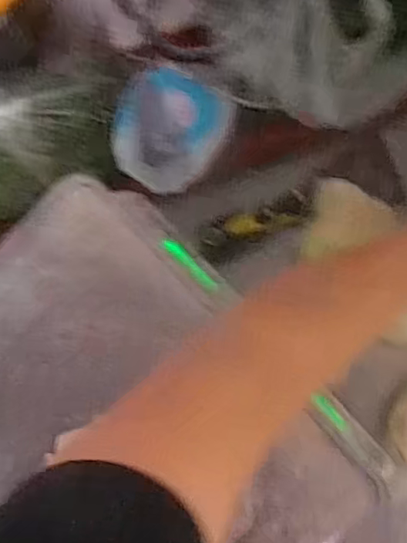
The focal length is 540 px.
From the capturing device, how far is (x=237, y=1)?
0.465 meters

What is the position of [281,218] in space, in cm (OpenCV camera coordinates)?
(7.3, -4.6, 51.6)

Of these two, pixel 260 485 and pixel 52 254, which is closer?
pixel 260 485

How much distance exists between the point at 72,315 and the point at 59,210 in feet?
0.254

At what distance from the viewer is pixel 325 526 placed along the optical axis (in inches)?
14.68

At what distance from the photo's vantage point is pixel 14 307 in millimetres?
438

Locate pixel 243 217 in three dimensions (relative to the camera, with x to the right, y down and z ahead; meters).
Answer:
(0.038, -0.046, 0.516)

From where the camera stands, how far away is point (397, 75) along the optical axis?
1.687ft

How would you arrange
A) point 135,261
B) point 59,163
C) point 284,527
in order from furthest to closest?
point 59,163, point 135,261, point 284,527

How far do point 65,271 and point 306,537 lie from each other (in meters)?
0.274

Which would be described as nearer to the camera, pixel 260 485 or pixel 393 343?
pixel 260 485

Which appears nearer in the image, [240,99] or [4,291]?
[4,291]

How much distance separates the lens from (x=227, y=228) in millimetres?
517

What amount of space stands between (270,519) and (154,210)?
11.01 inches

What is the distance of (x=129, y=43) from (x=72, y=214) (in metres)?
0.173

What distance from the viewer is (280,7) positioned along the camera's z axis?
18.15 inches

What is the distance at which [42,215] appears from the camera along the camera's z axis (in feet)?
1.444

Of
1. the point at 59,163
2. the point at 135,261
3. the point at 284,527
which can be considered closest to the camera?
the point at 284,527

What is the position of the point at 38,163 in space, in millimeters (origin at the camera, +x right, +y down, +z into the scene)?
(-136, -85, 505)

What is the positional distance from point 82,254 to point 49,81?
0.594 ft

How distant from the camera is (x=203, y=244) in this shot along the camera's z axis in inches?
20.38

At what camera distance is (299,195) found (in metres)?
0.517

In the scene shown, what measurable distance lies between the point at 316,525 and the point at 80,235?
0.930 feet
